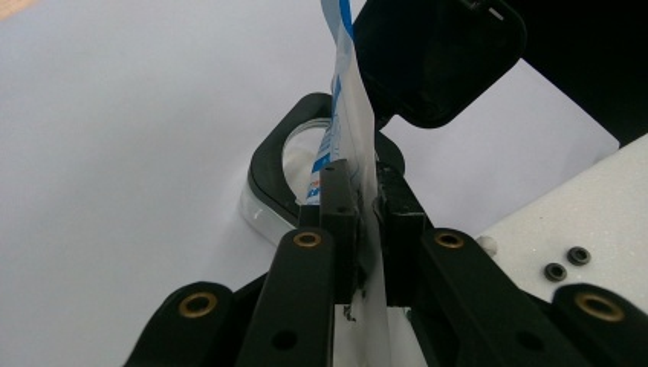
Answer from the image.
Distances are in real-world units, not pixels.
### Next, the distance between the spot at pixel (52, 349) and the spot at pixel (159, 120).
Straight-line distance, the spot at pixel (52, 349) to the spot at pixel (159, 120): 153 mm.

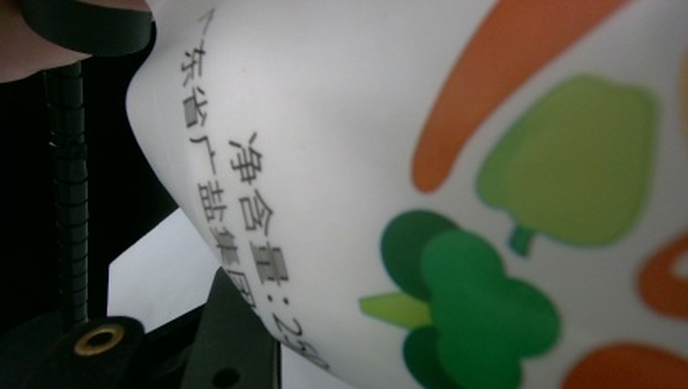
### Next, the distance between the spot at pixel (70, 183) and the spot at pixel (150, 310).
Straight-line distance, the spot at pixel (70, 183) to the spot at pixel (150, 310): 200 mm.

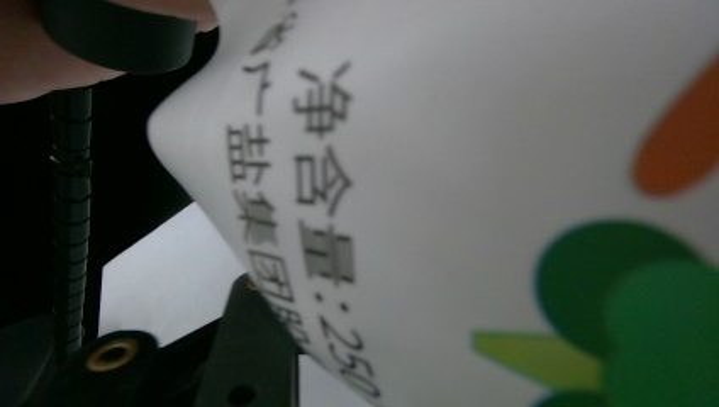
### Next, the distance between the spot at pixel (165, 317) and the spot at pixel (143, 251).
Straight-line distance, the spot at pixel (165, 317) to the spot at pixel (143, 251): 119 mm.

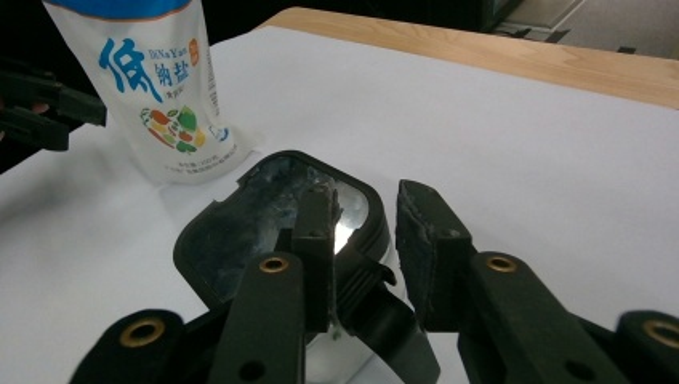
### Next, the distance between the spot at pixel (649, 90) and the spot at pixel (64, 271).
Straight-line distance, the spot at pixel (649, 90) to the spot at pixel (64, 271): 488 mm.

